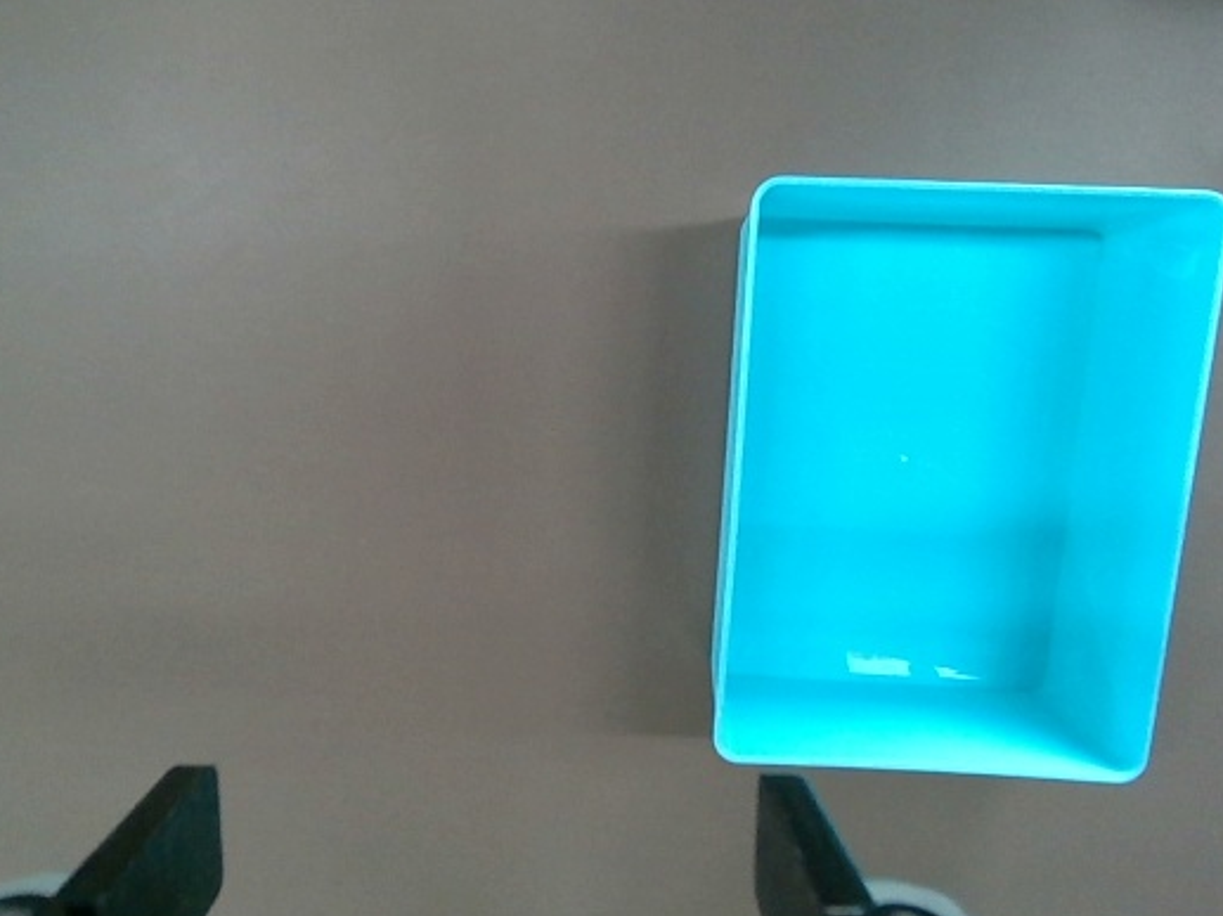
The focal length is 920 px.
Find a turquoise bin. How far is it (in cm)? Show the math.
Position in the image: (1143, 476)
Edge pixels: (951, 772), (990, 184)
Size in the image = sqrt((990 - 951)^2 + (772 - 184)^2) = 589 px
True size: about 32.0 cm
Depth = focal length * true size / size in the image = 920 * 32.0 / 589 = 50.0 cm
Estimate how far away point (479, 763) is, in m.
0.633
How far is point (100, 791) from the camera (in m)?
0.651
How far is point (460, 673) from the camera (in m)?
0.622
